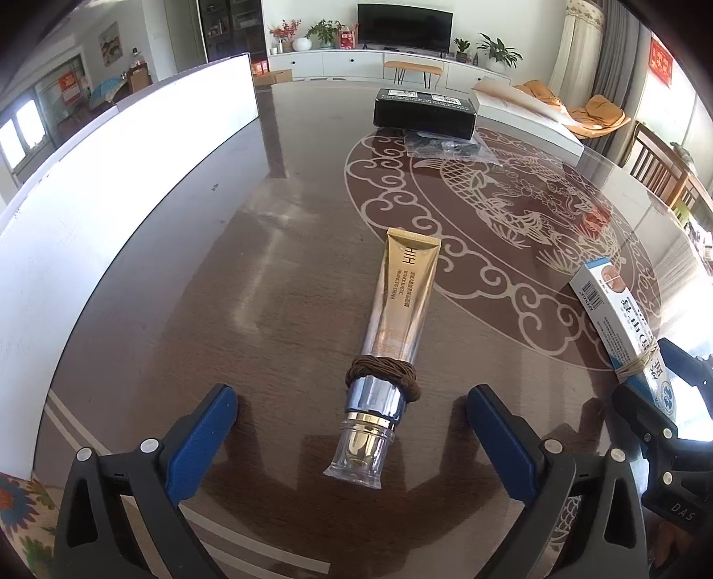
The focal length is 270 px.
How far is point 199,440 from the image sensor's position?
0.074 meters

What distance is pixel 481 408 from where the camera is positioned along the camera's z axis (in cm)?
9.4

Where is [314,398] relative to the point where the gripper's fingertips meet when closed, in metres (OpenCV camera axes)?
(-0.015, 0.004, -0.016)

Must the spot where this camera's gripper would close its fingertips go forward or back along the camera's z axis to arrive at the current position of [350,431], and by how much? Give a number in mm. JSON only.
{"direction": "back", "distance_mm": 42}

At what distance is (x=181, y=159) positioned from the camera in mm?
204

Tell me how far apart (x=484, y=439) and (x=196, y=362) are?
0.445 ft

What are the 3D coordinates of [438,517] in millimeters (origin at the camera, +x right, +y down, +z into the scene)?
(37, 87, 86)

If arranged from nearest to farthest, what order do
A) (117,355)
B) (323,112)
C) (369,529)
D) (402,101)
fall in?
(369,529), (117,355), (402,101), (323,112)

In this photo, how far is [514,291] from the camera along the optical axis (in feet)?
0.467

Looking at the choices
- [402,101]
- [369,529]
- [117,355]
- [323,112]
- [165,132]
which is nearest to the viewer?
[369,529]

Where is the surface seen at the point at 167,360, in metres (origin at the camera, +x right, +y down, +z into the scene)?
(-0.097, 0.027, 0.123)

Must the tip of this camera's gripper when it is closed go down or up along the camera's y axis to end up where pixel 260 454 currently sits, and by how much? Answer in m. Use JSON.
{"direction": "down", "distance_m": 0.027}

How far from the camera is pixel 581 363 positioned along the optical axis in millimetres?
117

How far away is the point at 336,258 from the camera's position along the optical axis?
154mm

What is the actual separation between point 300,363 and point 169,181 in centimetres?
22.2

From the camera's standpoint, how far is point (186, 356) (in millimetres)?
124

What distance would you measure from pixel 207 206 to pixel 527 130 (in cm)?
46.4

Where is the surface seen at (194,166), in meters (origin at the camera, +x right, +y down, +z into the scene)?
(-0.161, -0.150, 0.226)

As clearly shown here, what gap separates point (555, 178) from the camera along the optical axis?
224mm

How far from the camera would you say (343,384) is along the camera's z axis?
0.387 feet

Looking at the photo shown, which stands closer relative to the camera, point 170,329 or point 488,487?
point 488,487

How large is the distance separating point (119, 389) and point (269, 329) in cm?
10.2

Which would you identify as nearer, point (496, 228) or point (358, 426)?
point (358, 426)

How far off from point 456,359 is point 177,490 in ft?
0.408

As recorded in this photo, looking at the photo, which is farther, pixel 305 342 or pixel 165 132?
pixel 165 132

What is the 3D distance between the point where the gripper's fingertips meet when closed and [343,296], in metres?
0.043

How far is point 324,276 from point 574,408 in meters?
0.159
